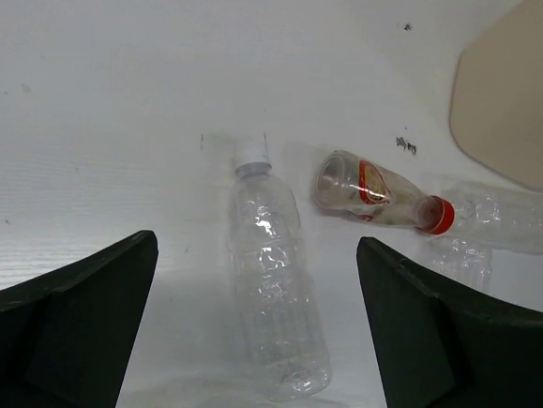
* **depth of the white-capped bottle at (275,281):** 34.2 centimeters
* **depth of the spot at pixel (468,405):** 7.0 centimeters
* **depth of the spot at pixel (254,373):** 31.9 centimeters
